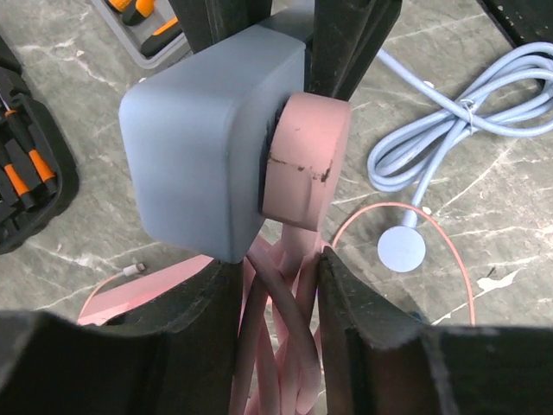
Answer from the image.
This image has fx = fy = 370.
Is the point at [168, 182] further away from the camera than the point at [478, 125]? No.
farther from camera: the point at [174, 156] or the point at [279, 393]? The point at [279, 393].
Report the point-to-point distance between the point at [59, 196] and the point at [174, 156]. About 32.0 centimeters.
